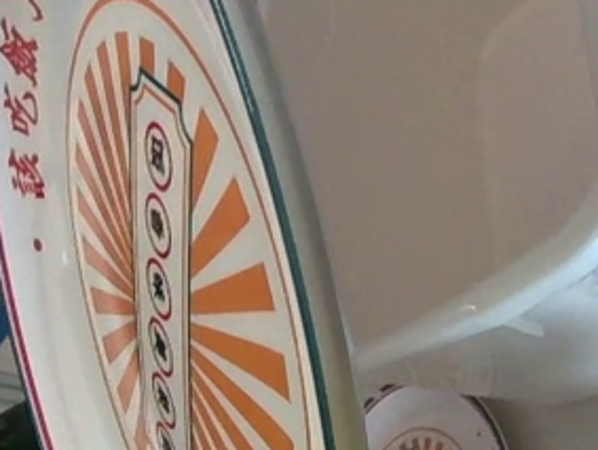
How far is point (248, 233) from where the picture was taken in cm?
11.3

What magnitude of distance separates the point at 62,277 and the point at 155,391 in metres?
0.054

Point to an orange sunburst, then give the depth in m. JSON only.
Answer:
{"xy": [125, 197], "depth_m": 0.156}

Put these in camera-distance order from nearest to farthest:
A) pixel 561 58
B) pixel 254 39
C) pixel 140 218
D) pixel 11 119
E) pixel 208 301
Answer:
1. pixel 254 39
2. pixel 208 301
3. pixel 140 218
4. pixel 11 119
5. pixel 561 58

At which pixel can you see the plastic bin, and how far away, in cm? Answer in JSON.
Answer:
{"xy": [527, 91], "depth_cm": 50.6}

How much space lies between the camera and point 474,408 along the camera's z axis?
507mm

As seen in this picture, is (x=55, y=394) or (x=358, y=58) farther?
(x=358, y=58)

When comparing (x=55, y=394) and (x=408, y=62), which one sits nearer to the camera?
(x=55, y=394)

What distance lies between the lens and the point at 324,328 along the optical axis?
7.2 centimetres

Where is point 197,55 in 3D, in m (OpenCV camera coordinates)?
(-0.014, -0.023, 0.115)

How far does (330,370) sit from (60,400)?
0.153 meters

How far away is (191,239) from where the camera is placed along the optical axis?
13.1cm

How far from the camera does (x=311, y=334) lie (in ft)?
0.239

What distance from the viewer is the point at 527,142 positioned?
0.498 metres

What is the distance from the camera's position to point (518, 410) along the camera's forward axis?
47.7 cm

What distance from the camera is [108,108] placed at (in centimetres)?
15.4

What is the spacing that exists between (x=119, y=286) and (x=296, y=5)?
0.367m

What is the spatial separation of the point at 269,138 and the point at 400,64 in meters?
0.474

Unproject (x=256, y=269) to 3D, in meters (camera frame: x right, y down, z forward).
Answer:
(-0.006, 0.006, 0.113)
